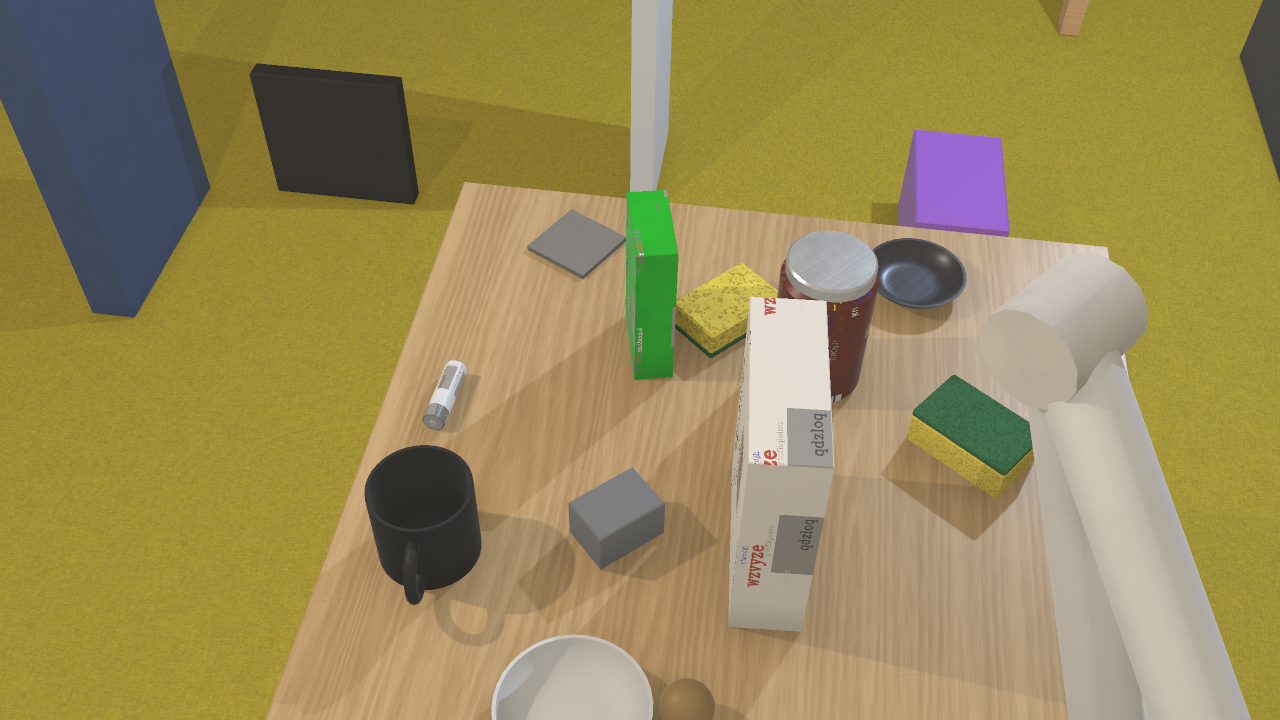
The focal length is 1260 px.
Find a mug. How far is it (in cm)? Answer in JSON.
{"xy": [423, 502], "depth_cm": 109.8}
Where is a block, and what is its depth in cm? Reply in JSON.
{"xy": [616, 517], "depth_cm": 104.7}
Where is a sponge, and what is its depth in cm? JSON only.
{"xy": [973, 435], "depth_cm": 111.8}
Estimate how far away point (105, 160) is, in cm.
233.9
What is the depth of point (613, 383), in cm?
120.8
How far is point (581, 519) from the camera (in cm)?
104.8
